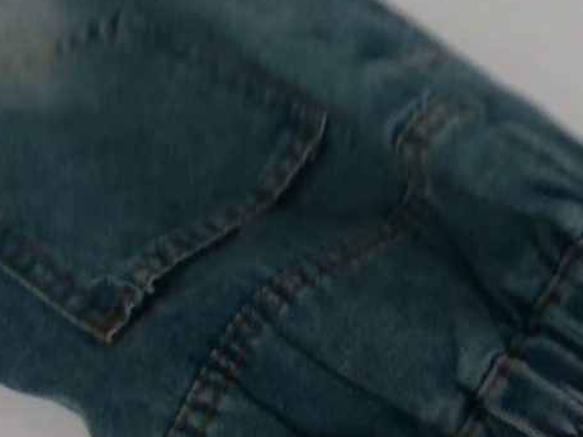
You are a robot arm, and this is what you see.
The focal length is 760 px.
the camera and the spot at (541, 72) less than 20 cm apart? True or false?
false

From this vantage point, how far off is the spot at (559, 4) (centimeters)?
About 29.9 cm.

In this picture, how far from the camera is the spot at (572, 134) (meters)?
It's 0.271 m away.

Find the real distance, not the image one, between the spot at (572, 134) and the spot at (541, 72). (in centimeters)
Approximately 3.1 cm.

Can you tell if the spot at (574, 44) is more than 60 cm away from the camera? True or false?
false

